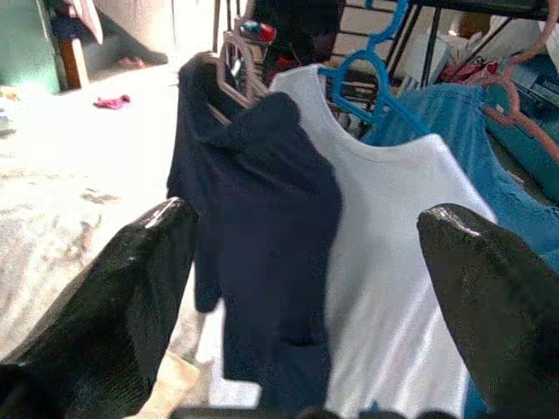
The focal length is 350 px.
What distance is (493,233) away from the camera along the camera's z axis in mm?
77

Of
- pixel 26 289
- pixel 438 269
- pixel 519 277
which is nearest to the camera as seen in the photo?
pixel 519 277

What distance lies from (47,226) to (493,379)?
127.3 cm

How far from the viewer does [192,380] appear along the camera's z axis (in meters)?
0.818

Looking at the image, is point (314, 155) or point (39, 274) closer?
point (314, 155)

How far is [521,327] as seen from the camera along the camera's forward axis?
6.4 centimetres

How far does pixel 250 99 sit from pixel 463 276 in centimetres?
28.1

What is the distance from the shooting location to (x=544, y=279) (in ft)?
0.213

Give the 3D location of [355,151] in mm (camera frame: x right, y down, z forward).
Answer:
(61, -43, 286)

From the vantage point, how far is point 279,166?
28.3 cm

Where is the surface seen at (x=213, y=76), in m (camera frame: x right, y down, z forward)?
(-0.070, -0.135, 0.372)

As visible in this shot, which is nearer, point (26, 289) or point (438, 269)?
point (438, 269)

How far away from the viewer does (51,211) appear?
3.756 feet

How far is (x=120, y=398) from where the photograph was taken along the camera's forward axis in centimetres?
6.4

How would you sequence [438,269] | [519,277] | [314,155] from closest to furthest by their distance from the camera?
[519,277] < [438,269] < [314,155]

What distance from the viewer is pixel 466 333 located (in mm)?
82

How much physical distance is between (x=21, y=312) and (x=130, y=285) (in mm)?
1047

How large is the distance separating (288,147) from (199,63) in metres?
0.175

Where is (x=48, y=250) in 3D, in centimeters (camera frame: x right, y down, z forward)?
(-67.1, 13.5, 102.0)

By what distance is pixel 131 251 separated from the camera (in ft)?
0.228

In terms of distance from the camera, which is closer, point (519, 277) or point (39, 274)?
point (519, 277)
